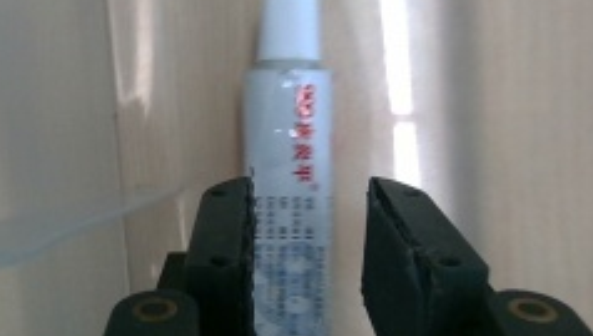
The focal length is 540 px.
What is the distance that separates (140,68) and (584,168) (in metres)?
0.12

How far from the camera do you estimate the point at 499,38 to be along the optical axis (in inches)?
5.59

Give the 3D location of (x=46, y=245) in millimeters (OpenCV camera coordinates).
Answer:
(-67, 21, 140)

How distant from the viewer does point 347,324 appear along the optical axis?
14.6 centimetres

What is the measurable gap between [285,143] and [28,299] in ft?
0.31

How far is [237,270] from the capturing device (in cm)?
7.6

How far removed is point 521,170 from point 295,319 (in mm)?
82

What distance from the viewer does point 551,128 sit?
144mm

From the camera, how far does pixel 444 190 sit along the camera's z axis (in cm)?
14.5

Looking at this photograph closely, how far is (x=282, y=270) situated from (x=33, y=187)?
0.08 metres

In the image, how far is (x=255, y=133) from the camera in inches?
3.78

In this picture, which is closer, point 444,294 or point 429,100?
point 444,294

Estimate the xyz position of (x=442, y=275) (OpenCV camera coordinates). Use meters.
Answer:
(0.020, 0.015, 0.075)

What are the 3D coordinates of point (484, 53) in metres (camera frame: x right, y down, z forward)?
(0.048, -0.029, 0.142)

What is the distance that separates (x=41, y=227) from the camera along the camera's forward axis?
0.14 m

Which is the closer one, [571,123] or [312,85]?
[312,85]

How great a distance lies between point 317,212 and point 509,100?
7.4 cm

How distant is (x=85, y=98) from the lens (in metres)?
0.14

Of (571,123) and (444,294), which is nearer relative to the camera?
(444,294)

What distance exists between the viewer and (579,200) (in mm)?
146
